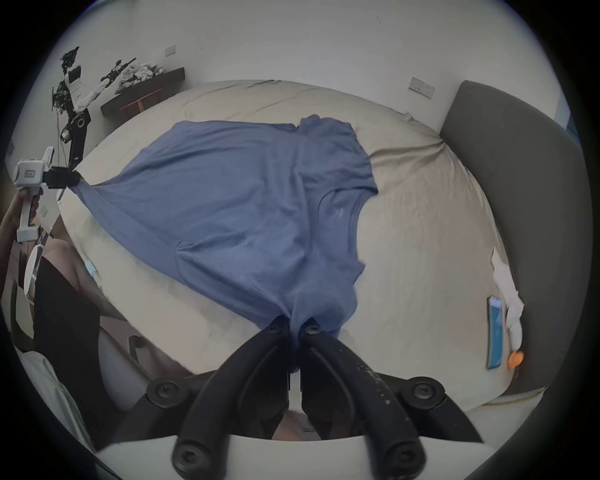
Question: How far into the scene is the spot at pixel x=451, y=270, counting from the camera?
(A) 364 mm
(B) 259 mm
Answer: B

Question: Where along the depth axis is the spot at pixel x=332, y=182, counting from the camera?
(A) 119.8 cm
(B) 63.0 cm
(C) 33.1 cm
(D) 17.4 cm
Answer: C

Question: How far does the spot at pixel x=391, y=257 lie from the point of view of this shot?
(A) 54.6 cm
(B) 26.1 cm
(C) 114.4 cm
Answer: B

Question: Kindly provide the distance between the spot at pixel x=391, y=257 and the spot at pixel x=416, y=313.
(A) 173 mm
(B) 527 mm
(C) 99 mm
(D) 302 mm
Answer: C

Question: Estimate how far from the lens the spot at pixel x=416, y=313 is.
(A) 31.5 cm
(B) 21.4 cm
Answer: B

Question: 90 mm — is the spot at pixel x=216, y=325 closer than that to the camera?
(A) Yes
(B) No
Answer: B

